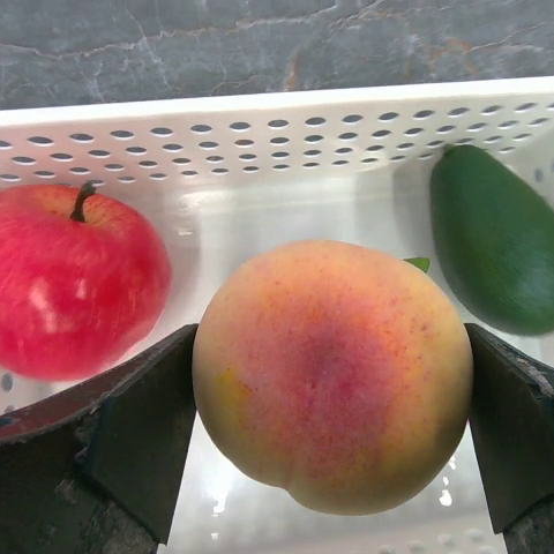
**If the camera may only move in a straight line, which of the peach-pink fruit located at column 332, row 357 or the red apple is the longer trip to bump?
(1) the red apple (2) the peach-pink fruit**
1

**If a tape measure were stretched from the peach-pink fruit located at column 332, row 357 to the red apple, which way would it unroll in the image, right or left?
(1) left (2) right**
1

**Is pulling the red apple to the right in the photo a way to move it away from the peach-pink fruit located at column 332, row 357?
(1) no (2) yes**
1

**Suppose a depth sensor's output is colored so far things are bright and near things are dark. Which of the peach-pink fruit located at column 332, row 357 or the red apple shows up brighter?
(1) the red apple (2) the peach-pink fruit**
1

